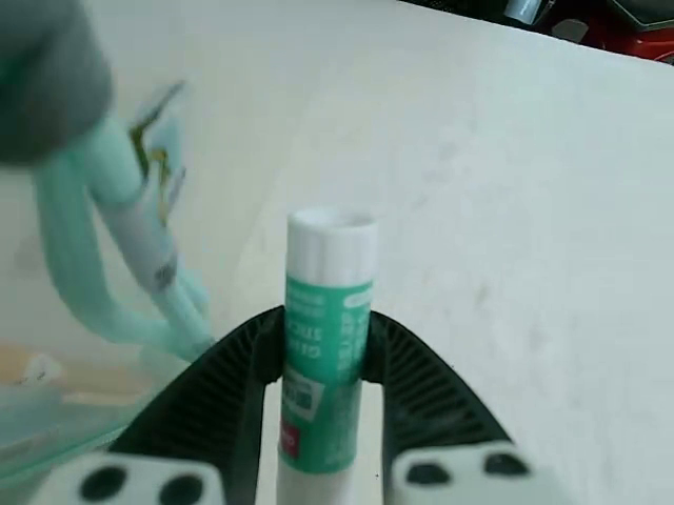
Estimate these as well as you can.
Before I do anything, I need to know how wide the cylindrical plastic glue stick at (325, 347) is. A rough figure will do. roughly 2 cm
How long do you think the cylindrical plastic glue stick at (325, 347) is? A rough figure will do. roughly 7 cm
